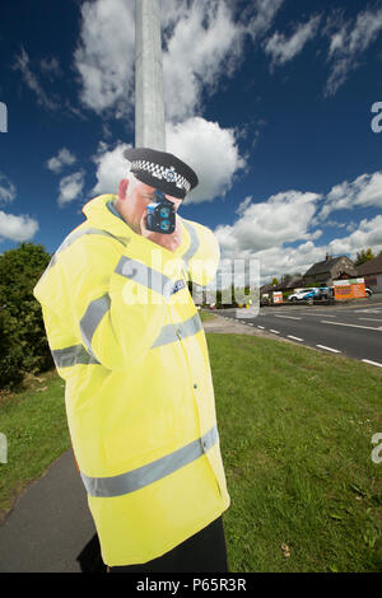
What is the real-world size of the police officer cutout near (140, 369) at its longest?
Around 1.400 m, longest side.

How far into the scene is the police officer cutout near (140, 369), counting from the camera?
It's about 0.911 m away.

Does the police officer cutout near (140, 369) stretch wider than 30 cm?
Yes

